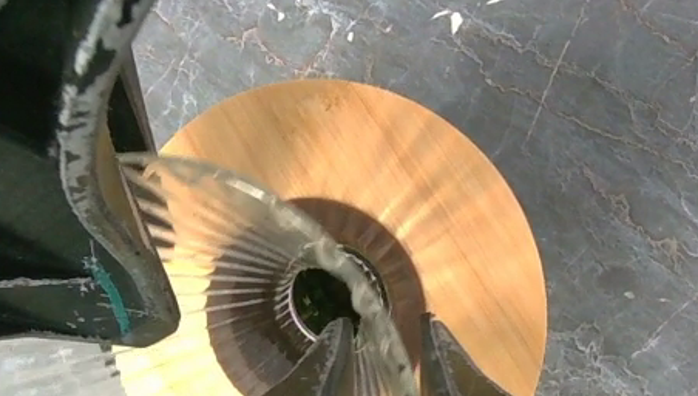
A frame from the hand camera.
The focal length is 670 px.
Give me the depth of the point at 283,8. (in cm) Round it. 28
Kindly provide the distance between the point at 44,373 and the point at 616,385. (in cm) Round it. 19
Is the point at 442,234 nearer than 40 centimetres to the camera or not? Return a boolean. true
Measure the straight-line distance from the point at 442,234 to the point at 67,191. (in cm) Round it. 9
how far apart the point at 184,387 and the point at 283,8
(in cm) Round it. 17
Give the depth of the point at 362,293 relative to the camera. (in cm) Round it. 16
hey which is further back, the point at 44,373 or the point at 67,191 point at 44,373
